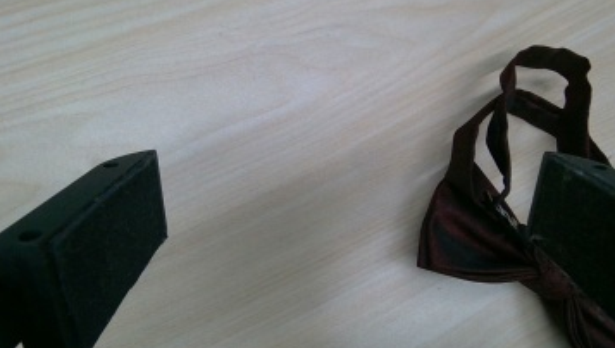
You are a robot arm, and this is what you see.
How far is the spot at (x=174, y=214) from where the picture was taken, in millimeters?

~162mm.

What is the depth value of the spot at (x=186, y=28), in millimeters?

~178mm.

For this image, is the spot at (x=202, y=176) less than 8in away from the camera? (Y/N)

Y.

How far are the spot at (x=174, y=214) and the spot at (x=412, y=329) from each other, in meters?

~0.115m.

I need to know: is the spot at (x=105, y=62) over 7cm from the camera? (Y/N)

Y.

